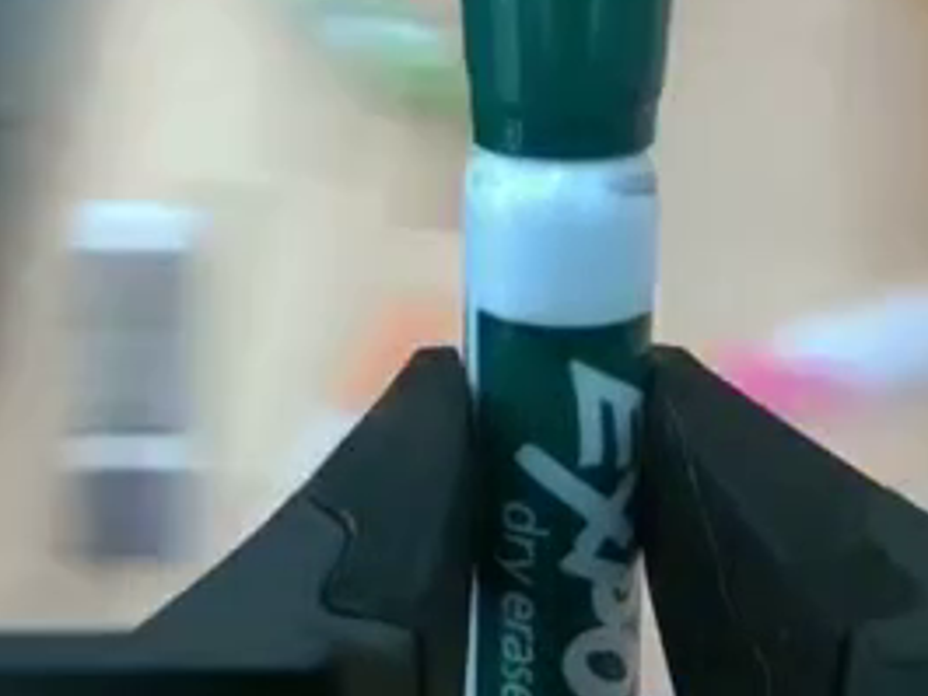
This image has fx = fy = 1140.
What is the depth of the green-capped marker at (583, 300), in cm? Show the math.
Physical size: about 1.5 cm
Endpoints: (467, 300), (653, 300)
Apparent size = 653 - 467 = 186 px
Distance from the camera = focal length * physical size / apparent size = 1140 * 1.5 / 186 = 9.2 cm
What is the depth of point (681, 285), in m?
0.309
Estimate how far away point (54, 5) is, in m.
0.482
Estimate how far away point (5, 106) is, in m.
0.466
